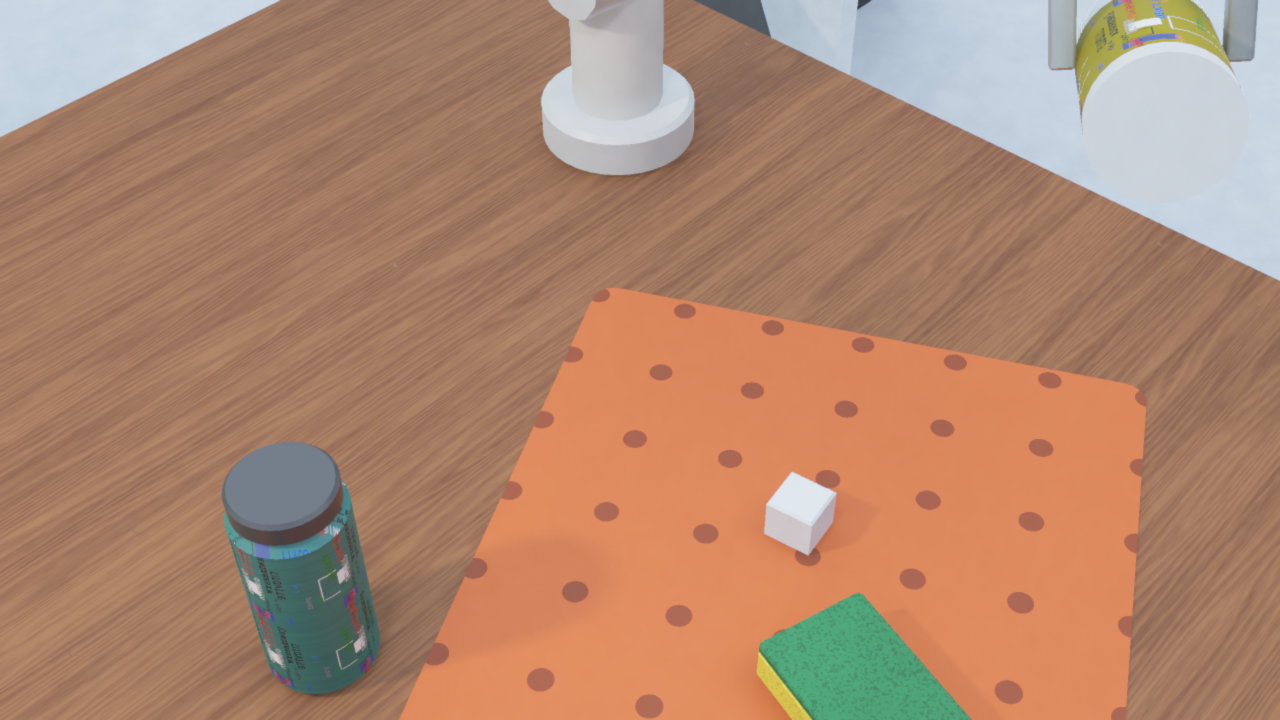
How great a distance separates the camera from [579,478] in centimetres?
89.6

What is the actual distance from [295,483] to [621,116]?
0.472 m

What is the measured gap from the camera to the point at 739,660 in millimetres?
804

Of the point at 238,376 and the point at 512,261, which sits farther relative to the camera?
the point at 512,261

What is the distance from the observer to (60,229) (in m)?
1.065

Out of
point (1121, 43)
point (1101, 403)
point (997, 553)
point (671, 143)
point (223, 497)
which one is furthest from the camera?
point (671, 143)

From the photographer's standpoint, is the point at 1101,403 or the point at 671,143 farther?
the point at 671,143

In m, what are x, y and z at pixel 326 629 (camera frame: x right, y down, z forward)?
(-0.156, 0.134, 0.750)

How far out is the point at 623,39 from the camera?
104.7 cm

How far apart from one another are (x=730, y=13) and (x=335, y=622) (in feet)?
4.976

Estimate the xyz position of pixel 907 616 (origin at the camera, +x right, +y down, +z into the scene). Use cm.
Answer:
(14.6, 14.0, 82.3)

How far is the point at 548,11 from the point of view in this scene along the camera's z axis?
126.6 centimetres

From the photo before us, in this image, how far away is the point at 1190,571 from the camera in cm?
84.5

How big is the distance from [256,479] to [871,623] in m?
0.322

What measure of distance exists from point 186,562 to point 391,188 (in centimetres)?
34.9

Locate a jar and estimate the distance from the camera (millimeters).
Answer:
(301, 566), 712 millimeters

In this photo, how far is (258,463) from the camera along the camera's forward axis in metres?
0.721

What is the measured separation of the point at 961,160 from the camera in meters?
1.116
